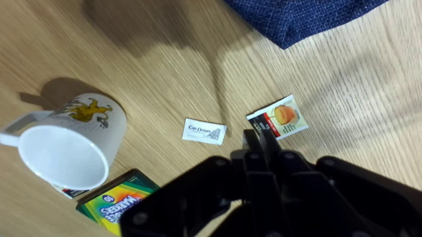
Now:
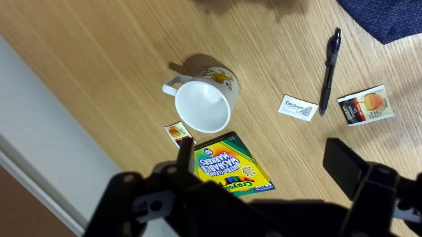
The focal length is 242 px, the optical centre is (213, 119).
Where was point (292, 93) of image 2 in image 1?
[194, 116]
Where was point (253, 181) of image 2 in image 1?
hidden
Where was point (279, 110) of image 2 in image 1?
[184, 137]
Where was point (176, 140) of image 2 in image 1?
[64, 190]
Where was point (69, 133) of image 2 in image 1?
out of view
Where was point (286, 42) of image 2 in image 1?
[172, 54]
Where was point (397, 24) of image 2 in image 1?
[295, 23]
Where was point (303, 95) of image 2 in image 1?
[208, 116]
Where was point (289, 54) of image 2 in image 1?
[179, 68]
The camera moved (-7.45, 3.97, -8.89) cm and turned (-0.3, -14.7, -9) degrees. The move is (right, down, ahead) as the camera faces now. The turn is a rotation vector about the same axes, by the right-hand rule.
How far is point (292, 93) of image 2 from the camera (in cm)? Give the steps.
Same point in image 1: (194, 116)
Lens distortion: small
Without the rotation = (194, 116) rotated by (0.3, 14.7, 9) degrees = (257, 117)
Parallax in x = 257 - 292 = -35 px
Pixels from centre = 257 - 213 = 44 px
Depth = (focal length · move right - pixels from centre · move ahead) / parallax = (242 · (-7.45) - 44 · (-8.89)) / (-35) = (-1802.9 - (-391.16)) / (-35) = -1411.74 / (-35) = 40.3 cm
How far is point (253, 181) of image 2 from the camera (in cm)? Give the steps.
Same point in image 1: hidden, so can't triangulate
Depth ≈ 54.2 cm
